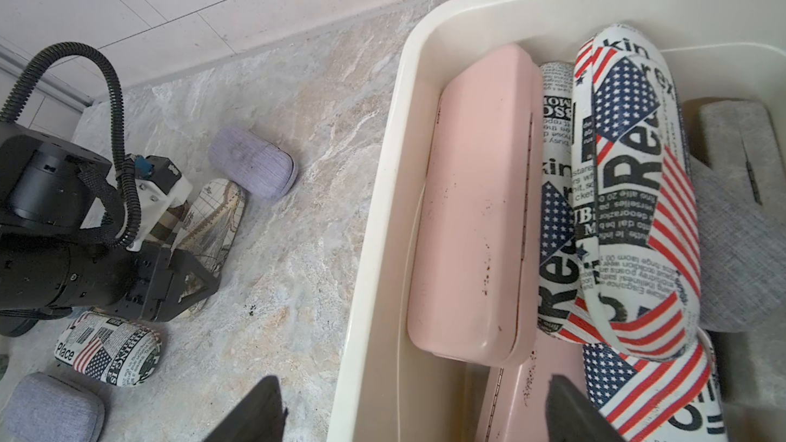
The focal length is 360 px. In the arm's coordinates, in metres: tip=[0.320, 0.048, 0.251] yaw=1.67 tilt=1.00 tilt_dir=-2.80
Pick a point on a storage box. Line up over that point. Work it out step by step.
Storage box: pixel (371, 233)
Spot straight below the gripper: (499, 393)
Error right in the image ≈ -0.045 m
Error up in the image ≈ 0.069 m
Image right, in the arm's axes = (cos(yaw), sin(yaw)) = (cos(1.67), sin(1.67)) = (-0.099, 0.995)
Image up, in the arm's axes = (-sin(yaw), cos(yaw)) = (-0.995, -0.099)
Move = error right × image right + error up × image up = -0.045 × (-0.099, 0.995) + 0.069 × (-0.995, -0.099) = (-0.064, -0.052) m
Target = tip + move = (0.320, 0.048) + (-0.064, -0.052) = (0.256, -0.004) m
Length of the move = √((-0.064)² + (-0.052)²) = 0.082 m
Already lined up (within 0.02 m)? 0.082 ≥ 0.02, so no
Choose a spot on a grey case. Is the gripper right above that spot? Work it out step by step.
Grey case: pixel (747, 233)
Spot straight below the gripper: (499, 393)
Error right in the image ≈ 0.129 m
Error up in the image ≈ 0.063 m
Image right, in the arm's axes = (cos(yaw), sin(yaw)) = (cos(1.67), sin(1.67)) = (-0.099, 0.995)
Image up, in the arm's axes = (-sin(yaw), cos(yaw)) = (-0.995, -0.099)
Move = error right × image right + error up × image up = 0.129 × (-0.099, 0.995) + 0.063 × (-0.995, -0.099) = (-0.075, 0.122) m
Target = tip + move = (0.320, 0.048) + (-0.075, 0.122) = (0.245, 0.170) m
Length of the move = √((-0.075)² + 0.122²) = 0.143 m
Lined up (within 0.02 m)? 0.143 ≥ 0.02, so no
